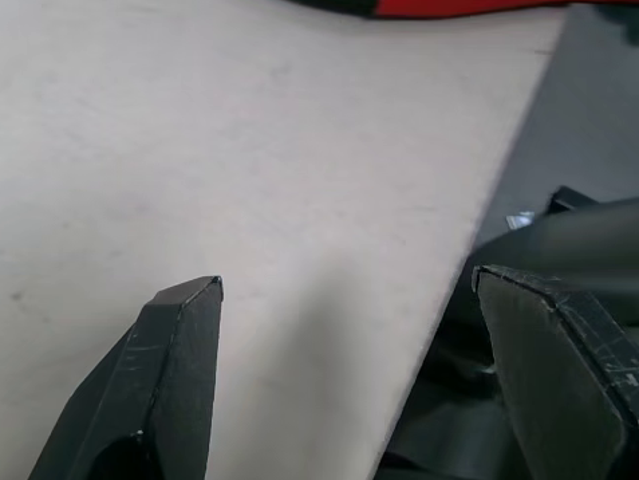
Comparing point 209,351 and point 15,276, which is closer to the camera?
point 209,351

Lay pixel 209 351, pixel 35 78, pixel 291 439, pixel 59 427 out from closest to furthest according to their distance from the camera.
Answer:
pixel 59 427 < pixel 209 351 < pixel 291 439 < pixel 35 78

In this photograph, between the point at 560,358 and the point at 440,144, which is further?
the point at 440,144

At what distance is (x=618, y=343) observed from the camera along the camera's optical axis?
0.07 meters

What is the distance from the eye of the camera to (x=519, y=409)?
0.09 m

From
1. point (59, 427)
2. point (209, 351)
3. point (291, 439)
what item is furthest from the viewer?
point (291, 439)

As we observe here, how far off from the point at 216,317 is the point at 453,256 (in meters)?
0.08

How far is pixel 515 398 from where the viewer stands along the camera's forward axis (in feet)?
0.29

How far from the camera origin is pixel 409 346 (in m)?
0.14

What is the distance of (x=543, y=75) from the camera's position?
0.683 feet

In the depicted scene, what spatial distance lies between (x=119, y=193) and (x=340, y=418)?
0.09m

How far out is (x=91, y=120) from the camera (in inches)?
6.25

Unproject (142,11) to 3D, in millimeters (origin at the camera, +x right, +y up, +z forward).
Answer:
(-63, 82, 184)

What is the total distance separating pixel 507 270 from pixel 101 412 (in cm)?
7.5

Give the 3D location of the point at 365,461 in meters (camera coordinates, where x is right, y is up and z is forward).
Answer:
(0.011, -0.052, 0.126)

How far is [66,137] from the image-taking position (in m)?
0.15

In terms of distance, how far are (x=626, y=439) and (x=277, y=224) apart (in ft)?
0.35

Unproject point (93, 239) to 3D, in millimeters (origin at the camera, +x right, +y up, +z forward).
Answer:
(-62, 0, 141)

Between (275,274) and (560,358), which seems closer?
(560,358)

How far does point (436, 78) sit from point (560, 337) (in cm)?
13.8

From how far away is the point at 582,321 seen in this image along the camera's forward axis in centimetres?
7.5

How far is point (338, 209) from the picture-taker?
159 millimetres
